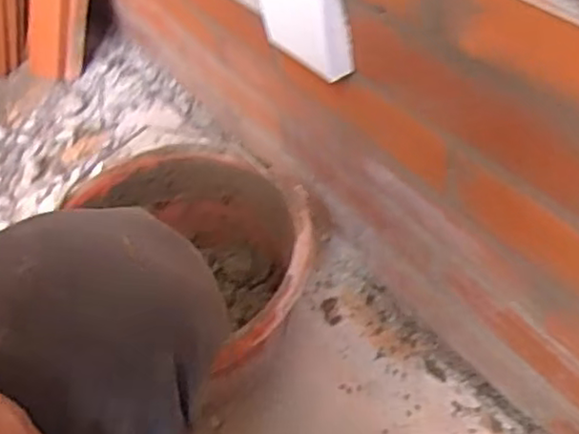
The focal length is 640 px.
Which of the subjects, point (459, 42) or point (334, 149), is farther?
point (334, 149)

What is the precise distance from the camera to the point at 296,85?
1.978 ft

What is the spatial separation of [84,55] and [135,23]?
14.2cm

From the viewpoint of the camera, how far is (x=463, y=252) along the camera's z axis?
0.522 metres

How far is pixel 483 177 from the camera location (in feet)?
1.404

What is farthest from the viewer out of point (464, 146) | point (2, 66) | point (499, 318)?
point (2, 66)

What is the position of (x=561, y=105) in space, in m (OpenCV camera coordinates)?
(0.146, -0.059, 0.326)

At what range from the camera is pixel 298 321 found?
0.694 m

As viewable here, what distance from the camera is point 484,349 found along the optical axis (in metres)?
0.591

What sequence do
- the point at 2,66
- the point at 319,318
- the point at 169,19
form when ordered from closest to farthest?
the point at 319,318 < the point at 169,19 < the point at 2,66

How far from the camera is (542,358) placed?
50.8cm

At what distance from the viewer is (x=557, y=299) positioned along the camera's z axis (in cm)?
43.7

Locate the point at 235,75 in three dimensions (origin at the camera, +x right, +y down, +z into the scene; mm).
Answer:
(-63, -168, 764)

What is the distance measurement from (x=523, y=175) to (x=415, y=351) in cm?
29.7

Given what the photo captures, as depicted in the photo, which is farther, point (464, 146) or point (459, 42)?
point (464, 146)

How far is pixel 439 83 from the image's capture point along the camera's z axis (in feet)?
1.342

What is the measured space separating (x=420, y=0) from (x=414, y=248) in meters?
0.284

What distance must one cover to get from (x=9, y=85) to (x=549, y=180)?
0.955 metres

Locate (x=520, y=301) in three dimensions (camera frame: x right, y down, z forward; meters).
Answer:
(0.179, 0.066, 0.488)

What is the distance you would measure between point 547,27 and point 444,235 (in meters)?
0.263

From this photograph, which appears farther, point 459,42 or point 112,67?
point 112,67

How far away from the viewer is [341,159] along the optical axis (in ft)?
2.044

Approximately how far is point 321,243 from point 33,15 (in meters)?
0.646
